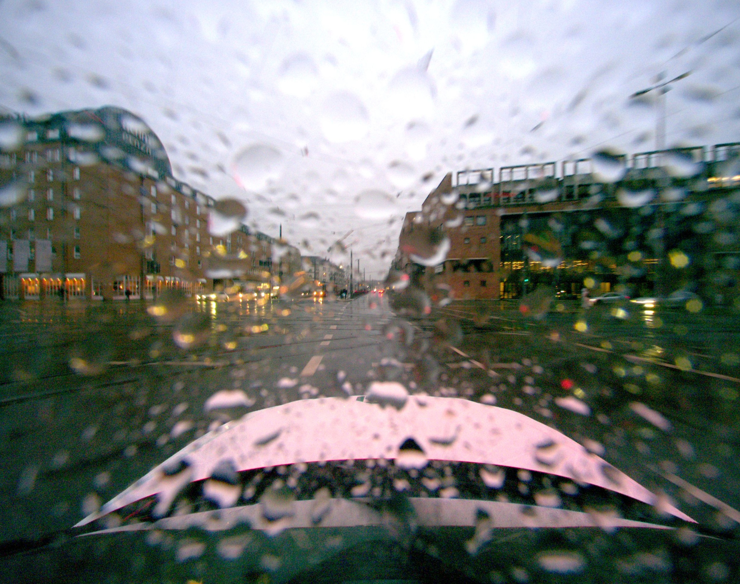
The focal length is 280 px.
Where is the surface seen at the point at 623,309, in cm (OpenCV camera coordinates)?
(1776, 136, 1977)

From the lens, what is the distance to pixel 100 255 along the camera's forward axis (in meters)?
38.5

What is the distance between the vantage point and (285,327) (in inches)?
457

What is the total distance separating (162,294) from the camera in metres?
48.2

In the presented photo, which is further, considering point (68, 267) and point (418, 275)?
point (418, 275)

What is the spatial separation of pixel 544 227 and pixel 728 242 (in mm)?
21392

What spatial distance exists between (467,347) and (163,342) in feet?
29.1

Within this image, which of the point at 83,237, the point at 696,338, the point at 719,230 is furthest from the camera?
the point at 83,237

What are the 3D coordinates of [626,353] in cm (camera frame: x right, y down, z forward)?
(604, 150, 666)

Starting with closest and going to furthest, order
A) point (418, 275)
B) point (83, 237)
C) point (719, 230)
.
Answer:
point (719, 230)
point (83, 237)
point (418, 275)

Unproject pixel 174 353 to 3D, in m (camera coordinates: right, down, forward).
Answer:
(-5.06, 1.56, 6.97)

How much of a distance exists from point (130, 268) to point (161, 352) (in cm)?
4753

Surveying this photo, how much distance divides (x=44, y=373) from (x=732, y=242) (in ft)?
195

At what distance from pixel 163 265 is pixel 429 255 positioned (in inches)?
1958

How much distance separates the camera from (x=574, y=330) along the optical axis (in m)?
10.3

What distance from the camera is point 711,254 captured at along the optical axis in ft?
116

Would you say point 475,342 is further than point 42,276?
No

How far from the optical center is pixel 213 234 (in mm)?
63031

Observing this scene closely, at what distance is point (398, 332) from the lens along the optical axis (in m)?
10.4

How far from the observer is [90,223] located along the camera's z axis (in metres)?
38.6

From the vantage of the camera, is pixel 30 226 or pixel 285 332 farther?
pixel 30 226

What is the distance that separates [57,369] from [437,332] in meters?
9.81

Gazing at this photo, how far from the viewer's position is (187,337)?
9.14 m
